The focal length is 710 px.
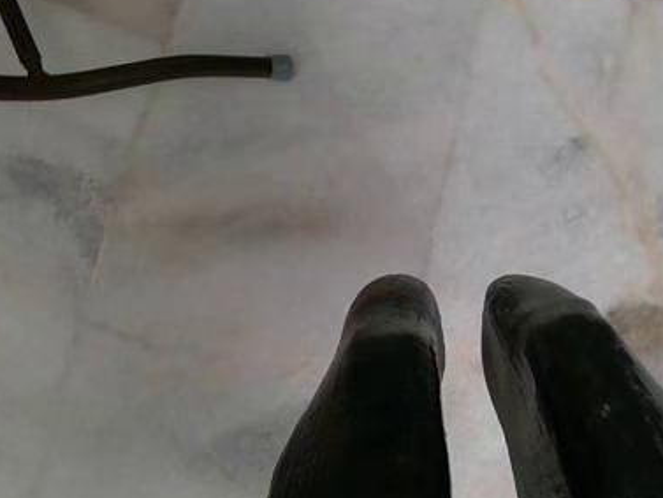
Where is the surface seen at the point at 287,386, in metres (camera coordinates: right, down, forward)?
(-0.040, 0.133, 0.692)

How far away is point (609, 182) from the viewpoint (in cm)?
69.0

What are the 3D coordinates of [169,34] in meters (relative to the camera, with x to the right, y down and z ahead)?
(-0.181, -0.242, 0.820)

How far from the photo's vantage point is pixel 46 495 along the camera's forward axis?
2.312 ft

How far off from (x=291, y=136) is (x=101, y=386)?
316 mm

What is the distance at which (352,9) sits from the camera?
0.781 meters

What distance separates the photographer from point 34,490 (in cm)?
70.8

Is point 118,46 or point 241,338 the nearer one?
point 241,338

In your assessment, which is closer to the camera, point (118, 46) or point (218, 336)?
point (218, 336)

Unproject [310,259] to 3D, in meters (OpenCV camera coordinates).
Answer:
(-0.019, 0.011, 0.719)

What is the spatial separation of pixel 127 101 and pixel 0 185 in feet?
0.536

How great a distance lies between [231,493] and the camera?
0.677m

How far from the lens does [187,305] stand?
0.727 metres

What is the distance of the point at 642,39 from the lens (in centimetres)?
71.9

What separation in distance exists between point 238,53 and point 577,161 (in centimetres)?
38.4

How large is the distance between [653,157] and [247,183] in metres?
0.415

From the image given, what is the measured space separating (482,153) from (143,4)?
0.434m

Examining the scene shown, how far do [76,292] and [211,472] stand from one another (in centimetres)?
23.3

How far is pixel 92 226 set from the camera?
766 mm

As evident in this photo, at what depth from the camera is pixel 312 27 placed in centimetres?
78.4
